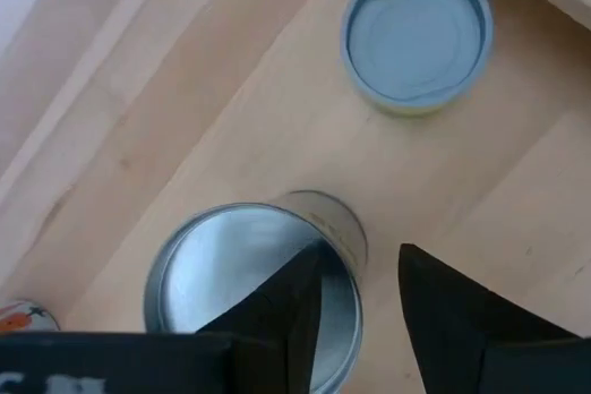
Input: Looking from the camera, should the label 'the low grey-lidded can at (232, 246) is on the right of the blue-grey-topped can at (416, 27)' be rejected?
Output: yes
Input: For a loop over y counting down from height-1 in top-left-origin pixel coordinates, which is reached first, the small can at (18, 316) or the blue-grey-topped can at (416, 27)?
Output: the small can
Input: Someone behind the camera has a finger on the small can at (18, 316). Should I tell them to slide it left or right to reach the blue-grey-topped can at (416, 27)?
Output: right
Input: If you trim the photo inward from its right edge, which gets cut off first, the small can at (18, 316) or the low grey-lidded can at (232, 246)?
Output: the low grey-lidded can
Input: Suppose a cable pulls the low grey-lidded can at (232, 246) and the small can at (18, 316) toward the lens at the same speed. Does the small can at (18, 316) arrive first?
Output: no
